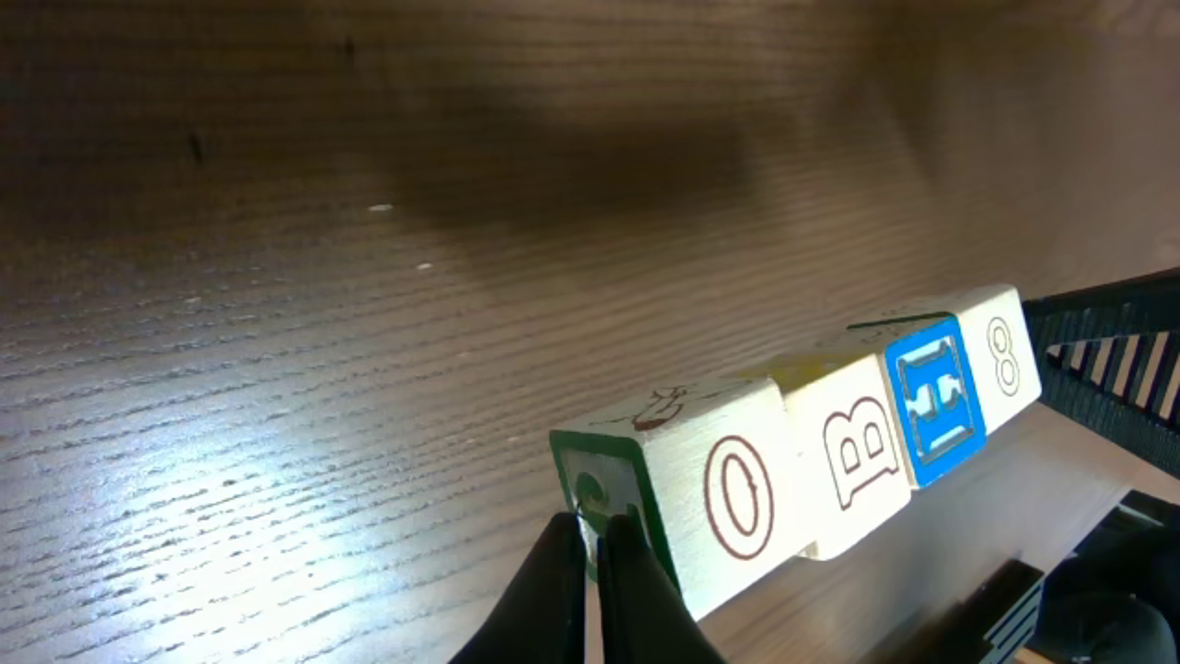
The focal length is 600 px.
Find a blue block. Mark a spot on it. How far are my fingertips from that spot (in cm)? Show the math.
Where the fingertips would meet: pixel (587, 545), depth ≈ 9.5 cm
Blue block: pixel (944, 432), depth ≈ 12.8 cm
Forward = object depth - fingertip depth = 12.8 - 9.5 = 3.3 cm
Right of the fingertips ≈ 7.7 cm
Down from the fingertips ≈ -1.2 cm
Total distance = √(forward² + right² + down²) = √(3.3² + 7.7² + (-1.2)²) = 8.5 cm
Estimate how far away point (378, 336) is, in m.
0.15
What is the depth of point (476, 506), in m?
0.18
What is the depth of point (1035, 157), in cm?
35.2
